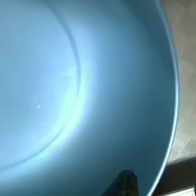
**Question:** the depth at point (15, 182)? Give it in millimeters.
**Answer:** approximately 180 millimeters

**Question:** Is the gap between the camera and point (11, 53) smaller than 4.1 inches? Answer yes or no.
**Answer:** no

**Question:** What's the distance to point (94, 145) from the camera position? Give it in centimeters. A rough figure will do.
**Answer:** approximately 16 centimeters

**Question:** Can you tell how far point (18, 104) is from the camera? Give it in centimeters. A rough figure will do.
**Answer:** approximately 17 centimeters

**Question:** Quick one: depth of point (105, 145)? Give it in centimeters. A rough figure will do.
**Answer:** approximately 16 centimeters

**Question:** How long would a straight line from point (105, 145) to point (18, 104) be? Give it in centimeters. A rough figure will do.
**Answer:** approximately 5 centimeters

